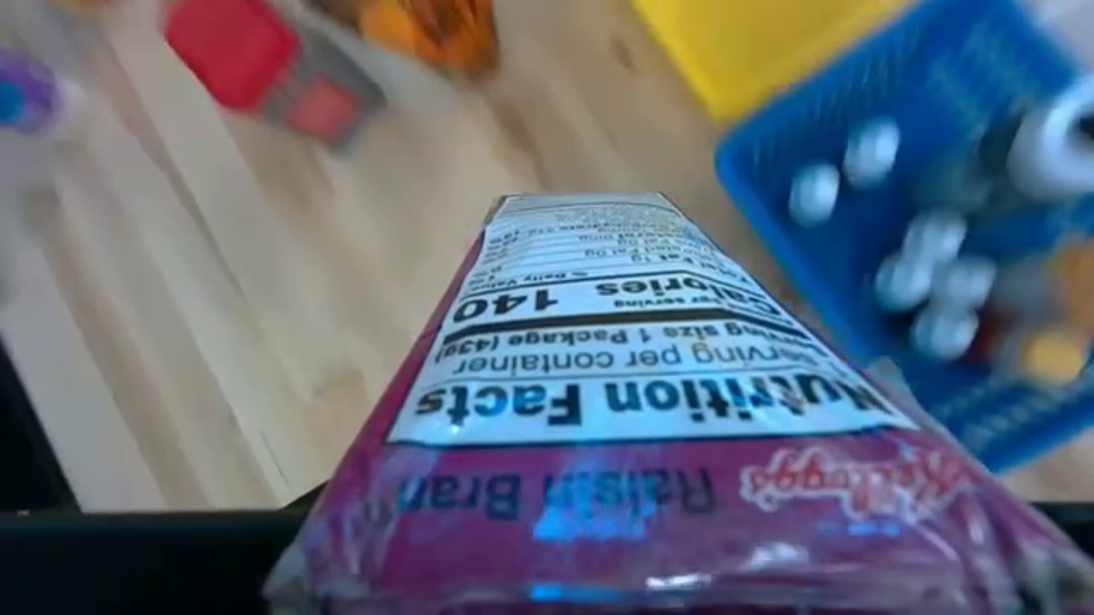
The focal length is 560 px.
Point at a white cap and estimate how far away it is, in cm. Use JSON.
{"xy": [814, 190], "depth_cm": 21.8}
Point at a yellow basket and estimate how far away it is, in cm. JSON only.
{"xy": [746, 45], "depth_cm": 26.3}
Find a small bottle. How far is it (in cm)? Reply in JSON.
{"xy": [1043, 292], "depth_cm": 18.3}
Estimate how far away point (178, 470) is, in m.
0.348
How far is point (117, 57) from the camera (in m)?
0.361
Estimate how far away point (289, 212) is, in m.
0.328
